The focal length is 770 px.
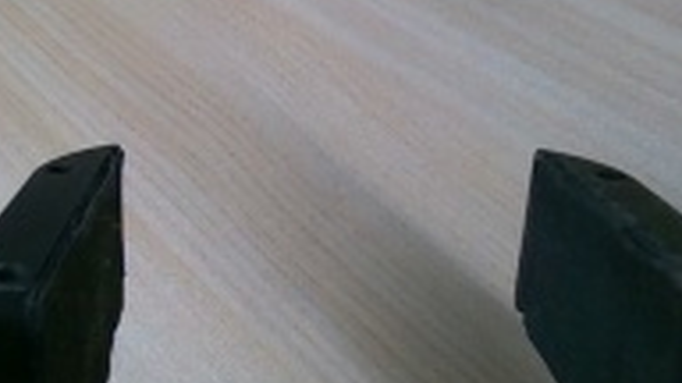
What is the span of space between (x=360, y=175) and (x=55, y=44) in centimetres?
8.1

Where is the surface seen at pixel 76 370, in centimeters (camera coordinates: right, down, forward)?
(-2.7, 1.8, 7.7)

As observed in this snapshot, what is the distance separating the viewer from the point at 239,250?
15.2 centimetres

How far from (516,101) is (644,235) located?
72mm

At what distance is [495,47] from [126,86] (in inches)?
3.11

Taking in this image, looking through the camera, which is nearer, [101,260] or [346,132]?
[101,260]

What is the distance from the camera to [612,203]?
0.087 m

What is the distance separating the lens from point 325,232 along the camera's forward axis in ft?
0.493

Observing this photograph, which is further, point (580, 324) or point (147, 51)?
point (147, 51)

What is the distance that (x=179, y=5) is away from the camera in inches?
6.72

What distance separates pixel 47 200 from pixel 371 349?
0.252 feet

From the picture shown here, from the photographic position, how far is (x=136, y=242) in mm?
157

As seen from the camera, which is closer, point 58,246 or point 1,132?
point 58,246

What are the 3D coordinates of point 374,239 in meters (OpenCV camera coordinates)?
(0.006, 0.009, 0.148)

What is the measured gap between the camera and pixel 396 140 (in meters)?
0.152

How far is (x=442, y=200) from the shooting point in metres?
0.148

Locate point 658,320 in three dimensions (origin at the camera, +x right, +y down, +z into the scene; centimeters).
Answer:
(2.9, 1.2, 7.7)

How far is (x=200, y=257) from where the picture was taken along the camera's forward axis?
15.4cm

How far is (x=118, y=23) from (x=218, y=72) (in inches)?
1.17

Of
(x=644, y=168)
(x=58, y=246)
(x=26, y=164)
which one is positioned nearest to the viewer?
(x=58, y=246)

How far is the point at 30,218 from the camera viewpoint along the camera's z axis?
0.252 ft

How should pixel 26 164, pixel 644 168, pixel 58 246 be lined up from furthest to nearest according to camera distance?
pixel 26 164 → pixel 644 168 → pixel 58 246
